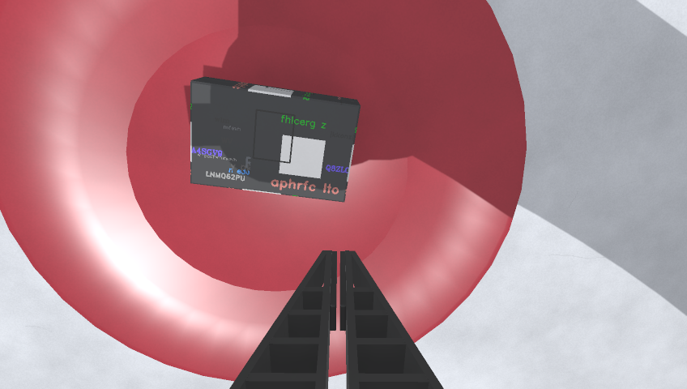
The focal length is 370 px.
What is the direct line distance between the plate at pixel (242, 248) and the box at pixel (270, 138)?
0.074 m

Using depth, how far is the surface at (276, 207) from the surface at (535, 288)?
0.168 m

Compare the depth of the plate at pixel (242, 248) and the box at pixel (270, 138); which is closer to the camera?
the box

